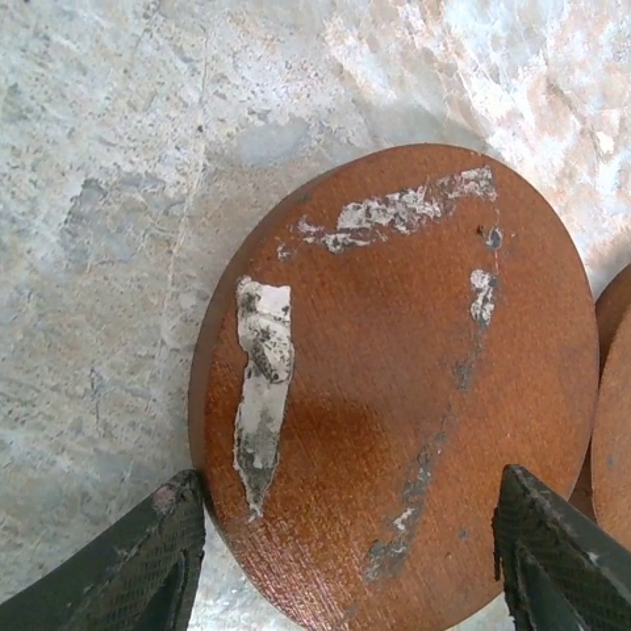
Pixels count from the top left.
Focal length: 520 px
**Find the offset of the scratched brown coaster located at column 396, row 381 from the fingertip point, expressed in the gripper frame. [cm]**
Right 1.0 centimetres / up 1.4 centimetres / forward 1.7 centimetres.

